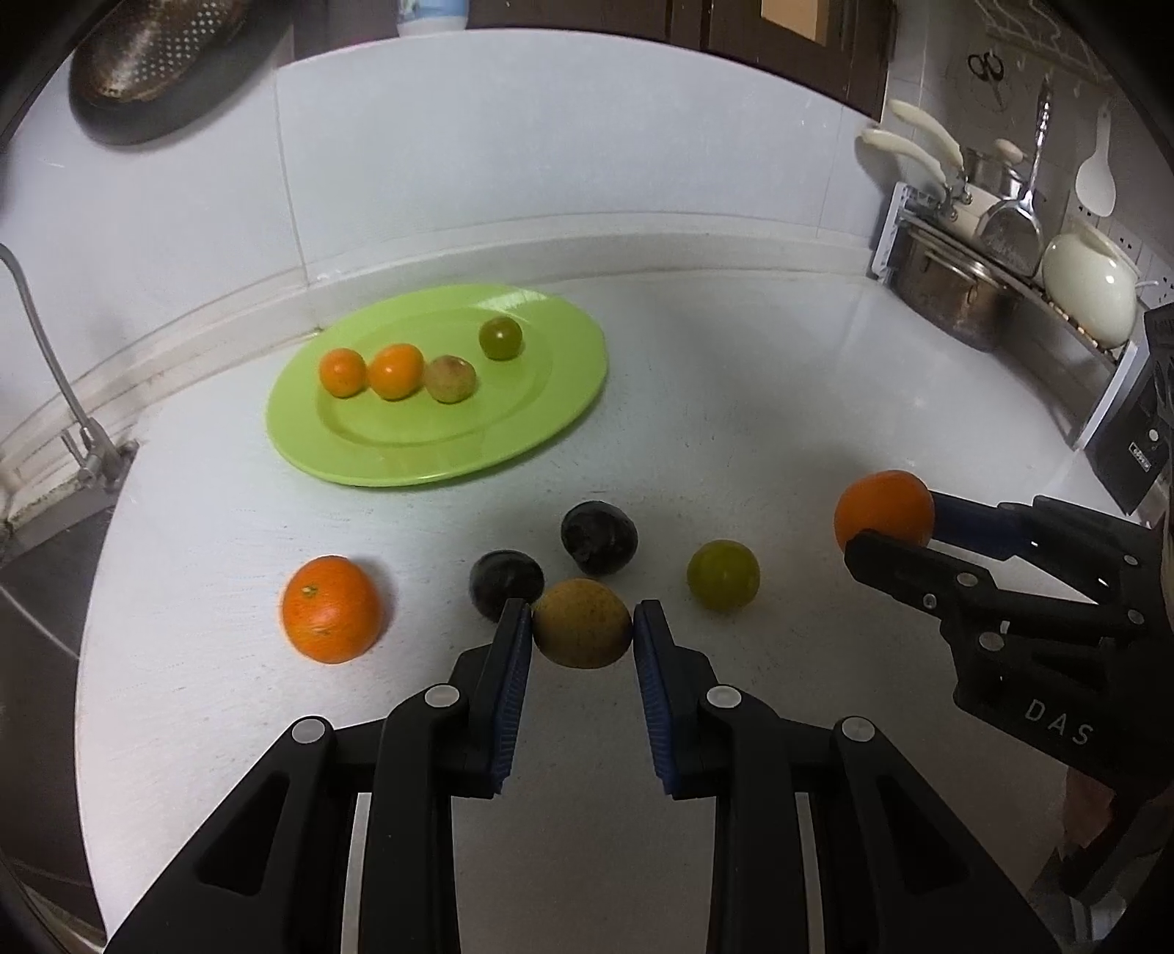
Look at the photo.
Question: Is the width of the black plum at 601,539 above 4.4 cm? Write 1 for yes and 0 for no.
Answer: 0

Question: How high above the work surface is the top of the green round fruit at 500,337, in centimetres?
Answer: approximately 2.9 cm

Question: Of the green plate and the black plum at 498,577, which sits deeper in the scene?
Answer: the green plate

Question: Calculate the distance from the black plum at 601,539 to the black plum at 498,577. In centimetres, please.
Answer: approximately 4.1 cm

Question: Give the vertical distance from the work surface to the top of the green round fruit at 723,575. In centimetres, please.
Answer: approximately 2.3 cm

